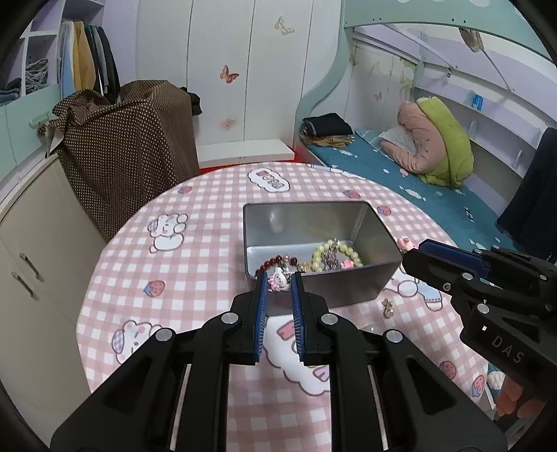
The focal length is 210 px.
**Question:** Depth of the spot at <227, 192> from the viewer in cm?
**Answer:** 35

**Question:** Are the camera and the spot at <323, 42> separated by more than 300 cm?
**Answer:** no

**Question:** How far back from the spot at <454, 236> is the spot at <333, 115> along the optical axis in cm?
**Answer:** 60

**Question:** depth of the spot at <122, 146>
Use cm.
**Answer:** 55

